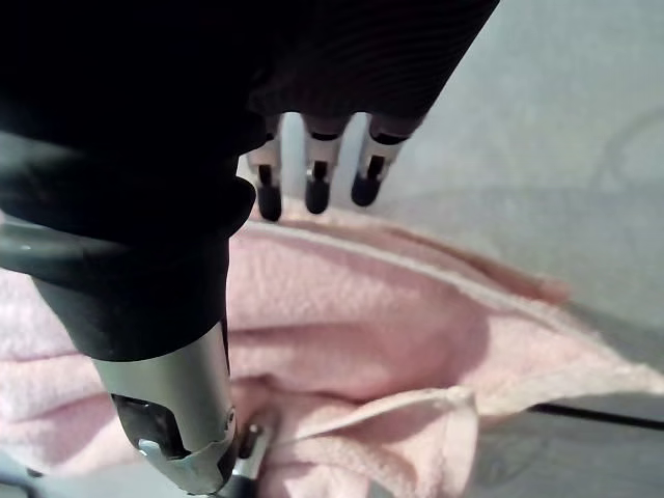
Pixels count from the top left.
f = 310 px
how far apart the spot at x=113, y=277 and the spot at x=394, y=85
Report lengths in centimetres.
6.5 cm
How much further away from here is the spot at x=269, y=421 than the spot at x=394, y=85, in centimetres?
17.8 cm
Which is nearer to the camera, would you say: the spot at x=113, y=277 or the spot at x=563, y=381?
the spot at x=113, y=277
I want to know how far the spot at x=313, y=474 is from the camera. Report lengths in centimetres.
23.3 cm
